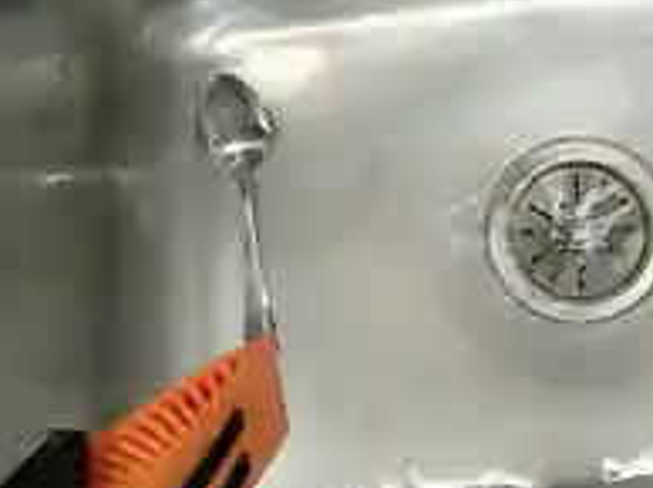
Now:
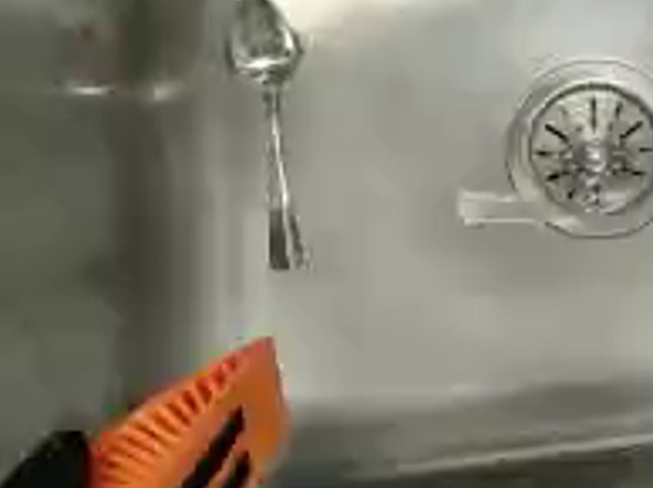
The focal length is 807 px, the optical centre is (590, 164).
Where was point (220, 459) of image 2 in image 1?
on the gripper
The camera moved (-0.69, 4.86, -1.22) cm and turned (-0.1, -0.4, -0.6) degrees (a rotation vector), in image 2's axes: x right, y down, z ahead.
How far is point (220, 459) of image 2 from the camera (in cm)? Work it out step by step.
In image 1: it moves with the camera, so can't triangulate
Estimated depth: about 15.5 cm
